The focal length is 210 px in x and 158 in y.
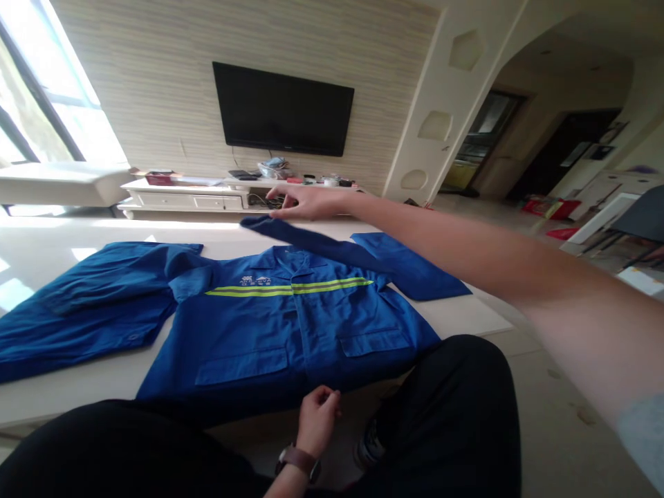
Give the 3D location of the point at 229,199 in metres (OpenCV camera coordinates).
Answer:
(-0.862, -0.548, 1.831)

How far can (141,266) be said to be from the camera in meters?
0.660

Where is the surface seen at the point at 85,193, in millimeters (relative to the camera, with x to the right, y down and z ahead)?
(-2090, -616, 1856)

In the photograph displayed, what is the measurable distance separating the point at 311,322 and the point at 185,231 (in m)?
1.994

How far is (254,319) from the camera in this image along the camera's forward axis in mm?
534

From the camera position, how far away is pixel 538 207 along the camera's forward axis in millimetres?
3850

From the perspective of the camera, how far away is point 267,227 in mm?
408

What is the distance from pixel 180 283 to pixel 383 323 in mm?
556

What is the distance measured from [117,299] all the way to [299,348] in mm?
473

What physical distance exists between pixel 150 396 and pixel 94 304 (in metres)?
0.326

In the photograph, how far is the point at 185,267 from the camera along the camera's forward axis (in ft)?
2.011

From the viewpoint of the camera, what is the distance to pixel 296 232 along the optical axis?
1.358ft

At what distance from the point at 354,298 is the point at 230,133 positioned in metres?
2.102

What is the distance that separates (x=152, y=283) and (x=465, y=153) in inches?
234.83

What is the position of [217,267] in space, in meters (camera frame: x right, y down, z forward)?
(-0.368, 0.080, 0.692)

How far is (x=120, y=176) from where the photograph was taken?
166.2cm

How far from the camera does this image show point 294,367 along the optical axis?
0.428 meters

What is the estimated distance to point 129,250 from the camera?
2.455ft
